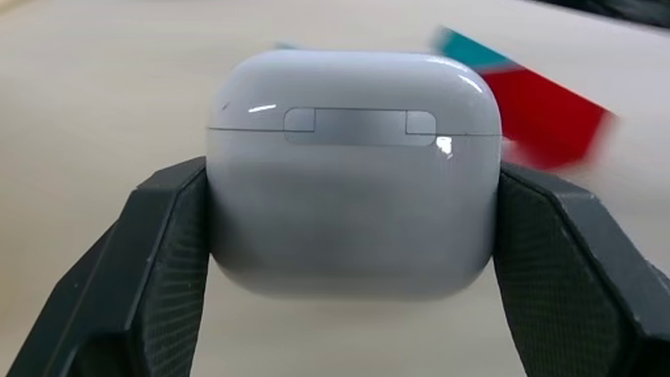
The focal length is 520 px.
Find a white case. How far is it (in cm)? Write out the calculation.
Position in the image: (354, 161)
Edges: (206, 169), (497, 178)
Apparent size = √((497 - 206)² + (178 - 169)²) = 291 px
Physical size ≈ 5.0 cm
Distance from the camera = focal length × physical size / apparent size = 520 × 5.0 / 291 = 8.9 cm
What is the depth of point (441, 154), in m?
0.09
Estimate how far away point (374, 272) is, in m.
0.09
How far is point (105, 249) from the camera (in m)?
0.07
